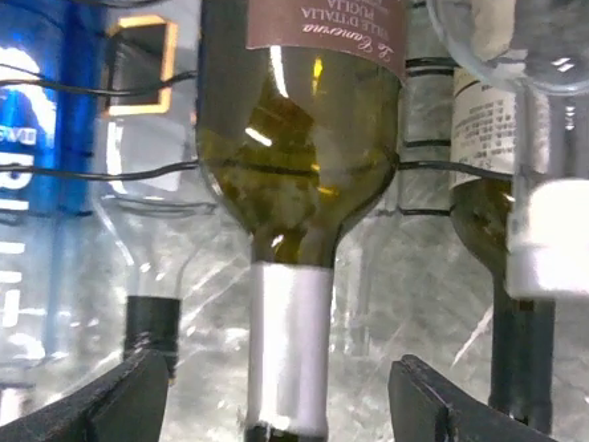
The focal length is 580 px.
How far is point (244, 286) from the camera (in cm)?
35.6
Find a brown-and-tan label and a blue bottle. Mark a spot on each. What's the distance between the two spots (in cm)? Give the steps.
Brown-and-tan label: at (341, 16), depth ≈ 17.3 cm
Blue bottle: at (13, 213), depth ≈ 30.5 cm
Gap across the image ≈ 17.0 cm
Depth gap = 30.5 - 17.3 = 13.2 cm
Straight-line distance = √(gap across the image² + depth gap²) = √(17.0² + 13.2²) = 21.5 cm
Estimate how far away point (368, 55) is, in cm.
17.7
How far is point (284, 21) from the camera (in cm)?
17.2
